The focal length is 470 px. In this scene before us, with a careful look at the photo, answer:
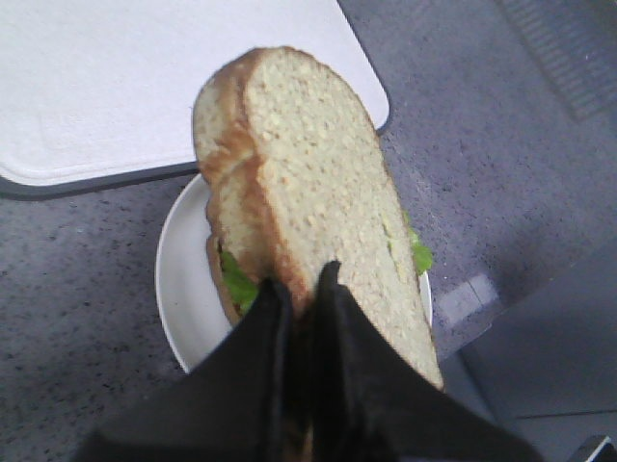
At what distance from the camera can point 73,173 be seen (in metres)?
0.266

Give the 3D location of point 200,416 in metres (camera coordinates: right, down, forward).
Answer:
(-0.014, 0.027, 0.062)

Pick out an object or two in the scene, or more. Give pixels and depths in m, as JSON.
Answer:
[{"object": "bread", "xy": [308, 183], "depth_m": 0.132}]

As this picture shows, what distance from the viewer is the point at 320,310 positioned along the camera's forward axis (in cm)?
11.1

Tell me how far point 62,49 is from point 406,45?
1.044 ft

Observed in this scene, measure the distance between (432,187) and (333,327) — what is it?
328 millimetres

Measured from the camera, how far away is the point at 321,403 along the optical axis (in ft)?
0.317

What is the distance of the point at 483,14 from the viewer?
1.908 ft

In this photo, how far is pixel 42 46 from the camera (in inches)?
11.40

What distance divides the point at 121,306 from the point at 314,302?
0.172m

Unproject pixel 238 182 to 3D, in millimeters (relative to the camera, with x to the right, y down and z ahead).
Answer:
(-18, -7, 119)

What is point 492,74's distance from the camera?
530 millimetres

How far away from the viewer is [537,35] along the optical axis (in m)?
0.626

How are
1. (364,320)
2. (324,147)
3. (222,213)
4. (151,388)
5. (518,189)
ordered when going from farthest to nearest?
(518,189) > (151,388) > (324,147) > (222,213) > (364,320)

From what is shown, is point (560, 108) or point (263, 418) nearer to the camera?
point (263, 418)

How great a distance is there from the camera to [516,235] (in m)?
0.431

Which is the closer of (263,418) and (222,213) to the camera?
(263,418)

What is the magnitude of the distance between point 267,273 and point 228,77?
53mm
